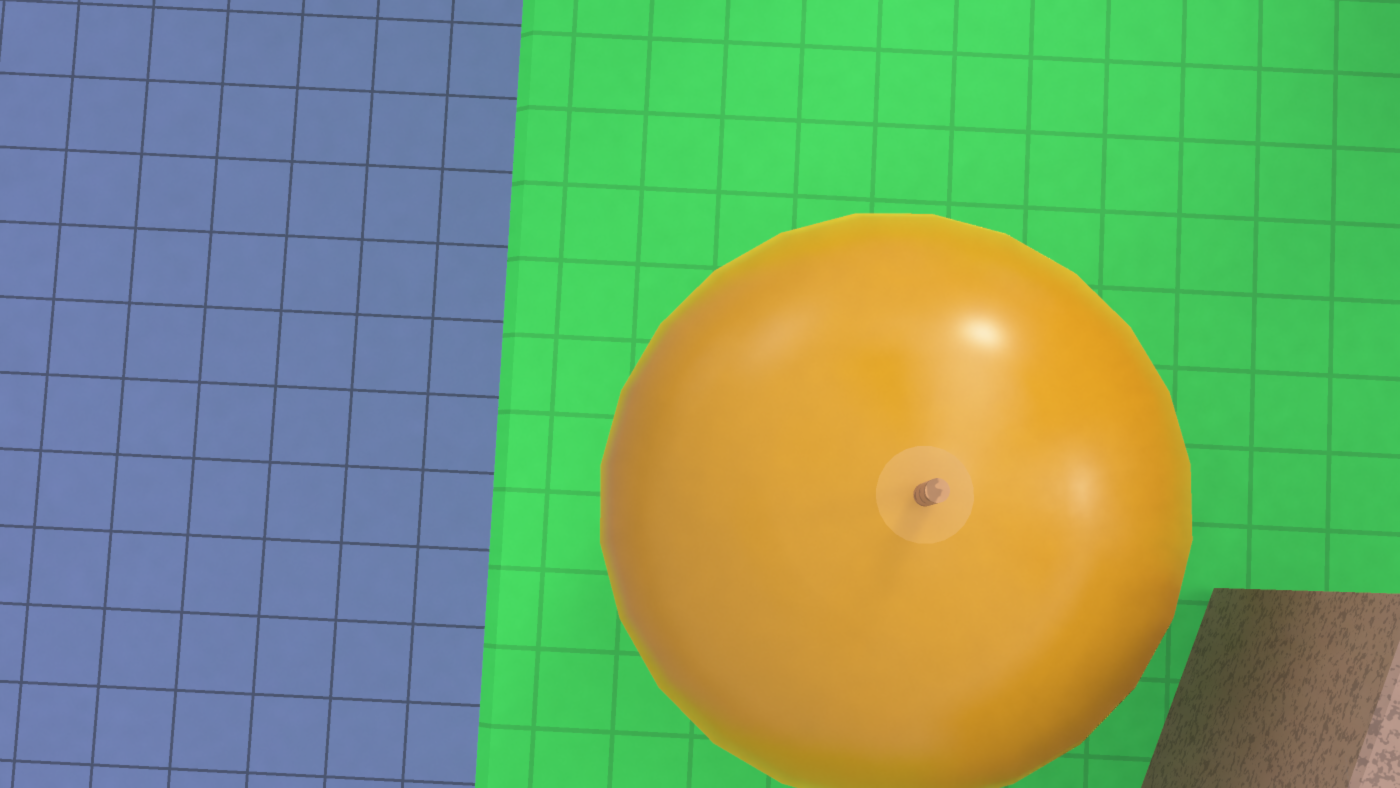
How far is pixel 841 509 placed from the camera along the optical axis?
195 mm

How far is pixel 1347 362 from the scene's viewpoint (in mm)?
264

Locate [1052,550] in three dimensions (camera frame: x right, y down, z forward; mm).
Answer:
(38, 17, 196)

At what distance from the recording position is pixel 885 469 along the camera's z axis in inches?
7.68

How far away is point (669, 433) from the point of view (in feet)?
0.679

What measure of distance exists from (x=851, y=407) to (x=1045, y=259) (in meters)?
0.036

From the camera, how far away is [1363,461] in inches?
10.33

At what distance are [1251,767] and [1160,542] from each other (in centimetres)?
3.2

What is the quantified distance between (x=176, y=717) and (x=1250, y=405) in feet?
2.643

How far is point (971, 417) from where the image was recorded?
0.197 meters

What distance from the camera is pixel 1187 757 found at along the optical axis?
0.241 m

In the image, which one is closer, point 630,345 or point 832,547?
point 832,547

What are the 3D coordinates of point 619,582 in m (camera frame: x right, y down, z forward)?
(-0.010, 0.022, 0.218)

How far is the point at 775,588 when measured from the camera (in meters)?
0.198

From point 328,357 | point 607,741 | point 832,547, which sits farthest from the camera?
point 328,357

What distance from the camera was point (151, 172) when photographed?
0.994 metres

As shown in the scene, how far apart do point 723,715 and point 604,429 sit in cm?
6.3

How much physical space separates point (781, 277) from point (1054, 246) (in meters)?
0.070

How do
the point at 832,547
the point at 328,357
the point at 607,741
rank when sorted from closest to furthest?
the point at 832,547, the point at 607,741, the point at 328,357

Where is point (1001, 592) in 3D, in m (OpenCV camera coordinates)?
(0.032, 0.021, 0.196)

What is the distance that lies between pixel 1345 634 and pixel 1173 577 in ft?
0.064
